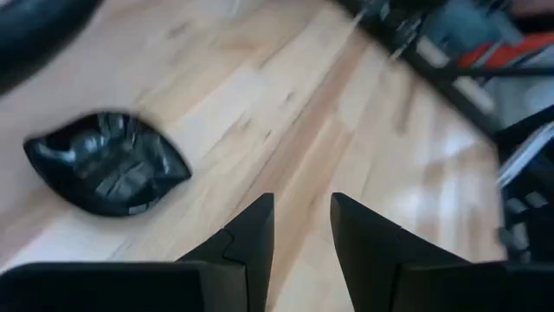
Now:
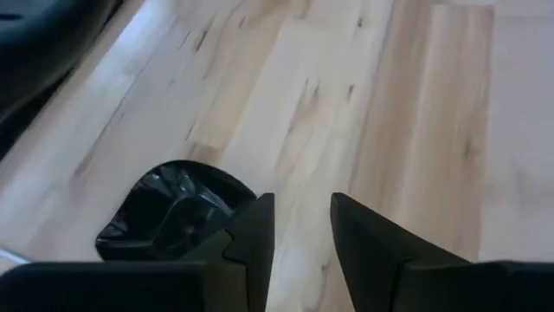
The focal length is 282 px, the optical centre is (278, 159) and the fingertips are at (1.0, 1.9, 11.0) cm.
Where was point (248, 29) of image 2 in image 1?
[217, 51]
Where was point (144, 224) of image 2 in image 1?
[70, 140]
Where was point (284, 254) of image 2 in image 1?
[186, 217]
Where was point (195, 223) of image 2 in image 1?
[135, 168]
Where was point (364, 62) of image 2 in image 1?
[282, 122]
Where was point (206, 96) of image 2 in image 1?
[167, 77]
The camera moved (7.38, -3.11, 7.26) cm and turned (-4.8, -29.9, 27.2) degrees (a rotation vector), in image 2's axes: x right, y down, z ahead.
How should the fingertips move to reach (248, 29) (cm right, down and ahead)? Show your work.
In image 1: (217, 51)
Lens distortion: small
Without the rotation = (217, 51) rotated by (4.8, 29.9, -27.2) degrees = (312, 32)
Disparity in x = 312 - 248 = 64 px
Pixels from centre = 312 - 278 = 34 px
Depth = (focal length × move right - pixels from centre × move ahead) / disparity = (282 × 7.38 - 34 × 7.26) / 64 = (2081.16 - 246.84) / 64 = 1834.32 / 64 = 28.7 cm
Right of the camera = (x - centre x) × depth / focal length = (248 - 278) × 28.7 / 282 = -3.1 cm
Down from the camera = (y - centre y) × depth / focal length = (29 - 159) × 28.7 / 282 = -13.2 cm
Offset = (right, down, depth) - fingertips = (-3.1, -13.2, 28.7) - (1.0, 1.9, 11.0) = (-4.1, -15.1, 17.7) cm
If I closed now, would that point be between the fingertips? no
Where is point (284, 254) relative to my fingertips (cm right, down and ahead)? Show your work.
In image 1: (186, 217)
Lens distortion: small
Without the rotation = (186, 217) rotated by (4.8, 29.9, -27.2) degrees = (362, 193)
Disparity in x = 362 - 284 = 78 px
Pixels from centre = 362 - 278 = 84 px
Depth = (focal length × move right - pixels from centre × move ahead) / disparity = (282 × 7.38 - 84 × 7.26) / 78 = (2081.16 - 609.84) / 78 = 1471.32 / 78 = 18.9 cm
Right of the camera = (x - centre x) × depth / focal length = (284 - 278) × 18.9 / 282 = 0.4 cm
Down from the camera = (y - centre y) × depth / focal length = (254 - 159) × 18.9 / 282 = 6.4 cm
Offset = (right, down, depth) - fingertips = (0.4, 6.4, 18.9) - (1.0, 1.9, 11.0) = (-0.6, 4.5, 7.9) cm
If I closed now, would that point be between the fingertips? no
